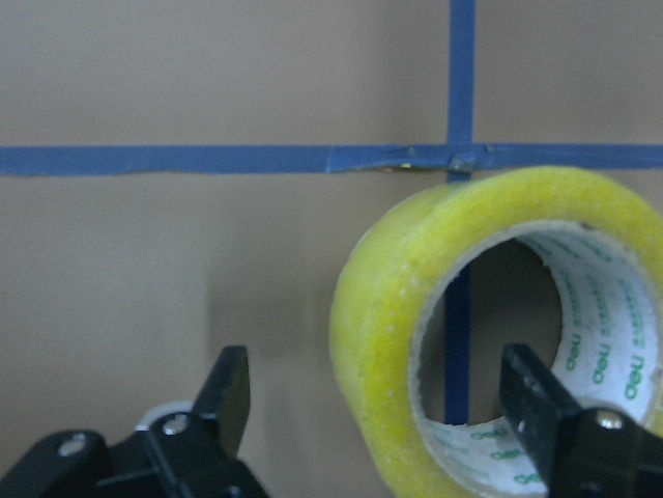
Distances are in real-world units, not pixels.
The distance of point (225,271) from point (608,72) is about 0.174 m.
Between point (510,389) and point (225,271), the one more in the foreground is point (510,389).
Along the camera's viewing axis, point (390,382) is 0.125 m out.
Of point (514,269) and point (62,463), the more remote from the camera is point (514,269).
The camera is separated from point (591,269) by 0.161 m.
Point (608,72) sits 0.197 m from the camera.
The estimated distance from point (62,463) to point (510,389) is 0.112 m.
